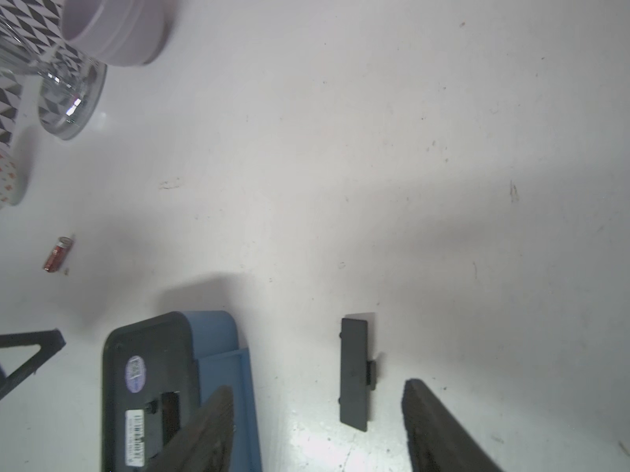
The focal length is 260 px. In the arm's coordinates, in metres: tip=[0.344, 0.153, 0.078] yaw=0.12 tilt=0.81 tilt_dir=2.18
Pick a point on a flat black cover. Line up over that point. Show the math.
Flat black cover: at (354, 374)
Where the gripper would land: (343, 362)
Gap right in the picture ≈ 0.006 m
Gap up in the picture ≈ -0.006 m
Picture right, in the arm's axes = (cos(yaw), sin(yaw)) = (cos(0.12), sin(0.12)) = (0.993, 0.120)
Picture up, in the arm's axes = (-sin(yaw), cos(yaw)) = (-0.120, 0.993)
Move = gap right * picture right + gap up * picture up = 0.006 * (0.993, 0.120) + (-0.006) * (-0.120, 0.993) = (0.007, -0.005) m
Goal = tip + move = (0.344, 0.153) + (0.007, -0.005) = (0.351, 0.148) m
Distance to move = sqrt(0.007^2 + (-0.005)^2) = 0.009 m
Already lined up (within 0.02 m)? 0.009 < 0.02, so yes
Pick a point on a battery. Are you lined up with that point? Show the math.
Battery: at (58, 253)
Where the gripper would land: (343, 362)
Gap right in the picture ≈ -0.342 m
Gap up in the picture ≈ 0.085 m
Picture right, in the arm's axes = (cos(yaw), sin(yaw)) = (cos(0.12), sin(0.12)) = (0.993, 0.120)
Picture up, in the arm's axes = (-sin(yaw), cos(yaw)) = (-0.120, 0.993)
Move = gap right * picture right + gap up * picture up = -0.342 * (0.993, 0.120) + 0.085 * (-0.120, 0.993) = (-0.350, 0.043) m
Goal = tip + move = (0.344, 0.153) + (-0.350, 0.043) = (-0.006, 0.196) m
Distance to move = sqrt((-0.350)^2 + 0.043^2) = 0.353 m
Lined up (within 0.02 m)? 0.353 >= 0.02, so no
